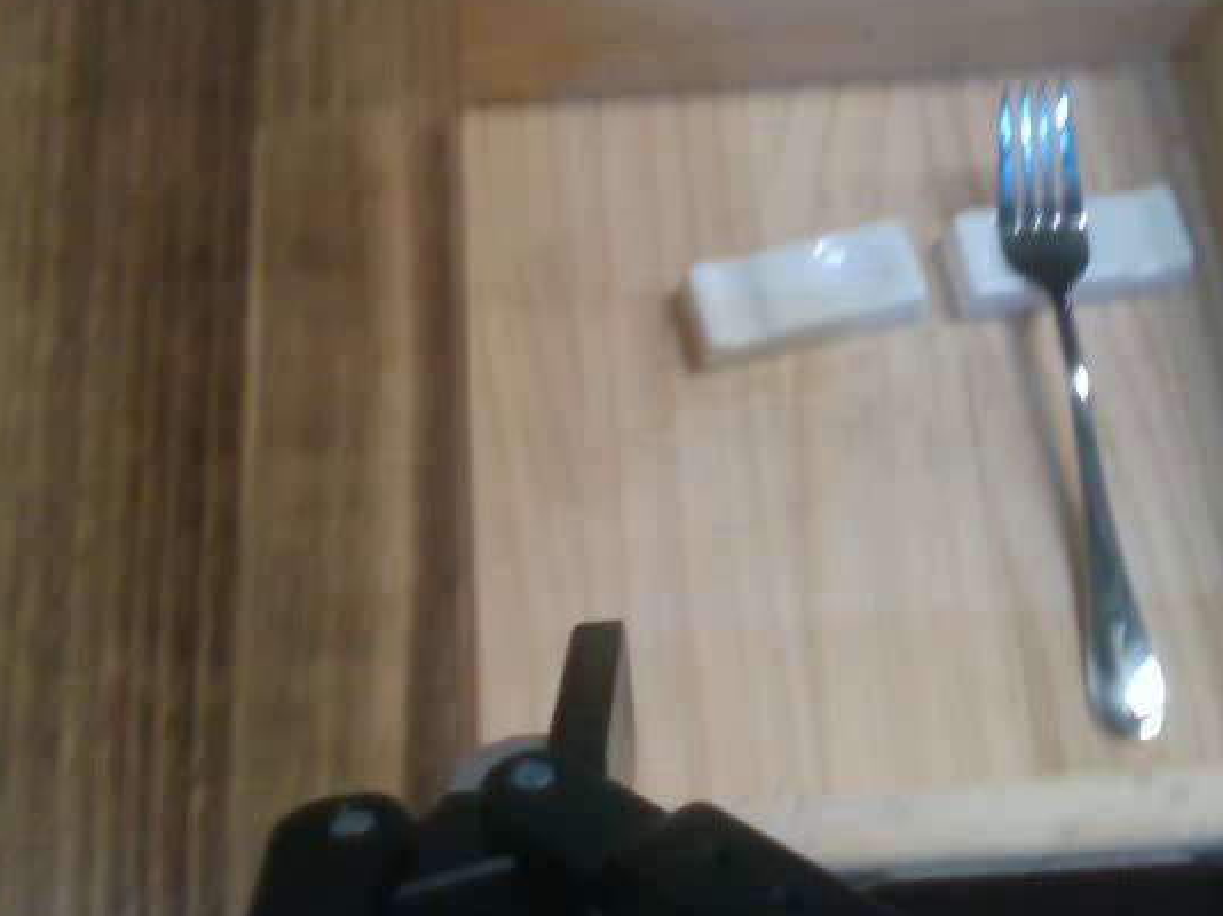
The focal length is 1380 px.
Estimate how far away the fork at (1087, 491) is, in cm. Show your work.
True span ≈ 22.7 cm
Edge pixels: (1022, 88), (1127, 736)
Span in pixels = sqrt((1127 - 1022)^2 + (736 - 88)^2) = 656 px
Distance = focal length * true span / span in pixels = 1380 * 22.7 / 656 = 47.8 cm
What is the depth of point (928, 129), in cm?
49.3
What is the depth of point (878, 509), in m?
0.435
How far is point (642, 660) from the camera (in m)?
0.415
